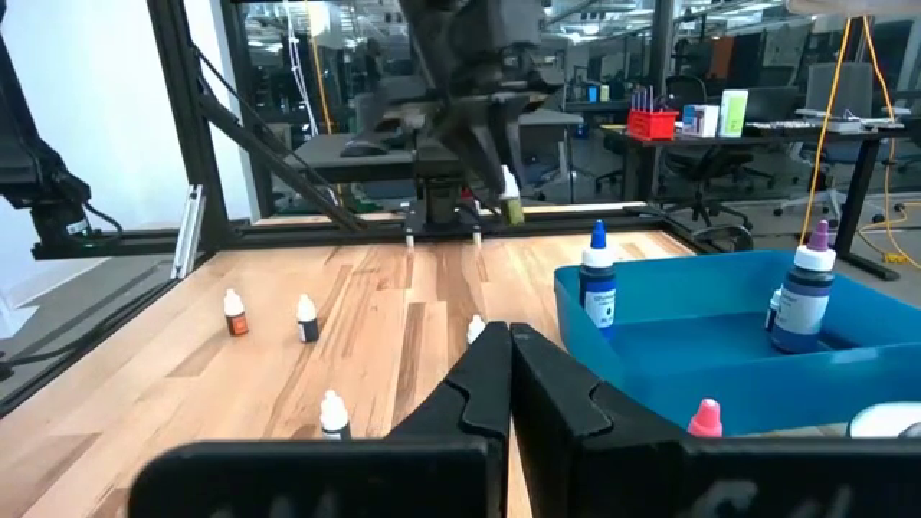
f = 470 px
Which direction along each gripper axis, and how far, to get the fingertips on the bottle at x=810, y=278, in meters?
right: 0.286 meters, then down: 0.096 meters, then forward: 0.269 meters
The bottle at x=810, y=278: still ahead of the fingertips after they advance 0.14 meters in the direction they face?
yep
